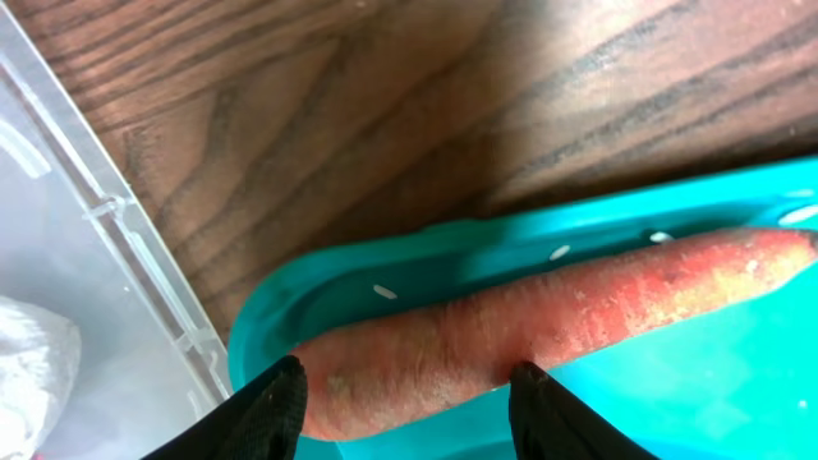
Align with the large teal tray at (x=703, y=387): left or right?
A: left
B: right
B: right

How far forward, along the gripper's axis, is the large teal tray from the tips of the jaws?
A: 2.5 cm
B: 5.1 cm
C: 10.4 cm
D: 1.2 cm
D: 1.2 cm

